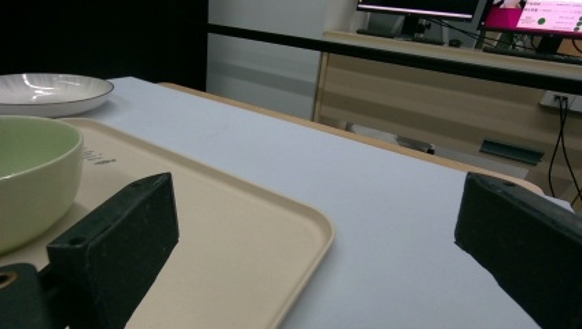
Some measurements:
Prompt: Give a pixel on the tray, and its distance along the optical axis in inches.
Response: x=227, y=233, 9 inches

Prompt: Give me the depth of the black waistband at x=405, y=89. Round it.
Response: I can't find the black waistband in this picture.

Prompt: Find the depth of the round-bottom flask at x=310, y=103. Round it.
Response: I can't find the round-bottom flask in this picture.

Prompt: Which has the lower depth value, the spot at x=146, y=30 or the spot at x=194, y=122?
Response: the spot at x=194, y=122

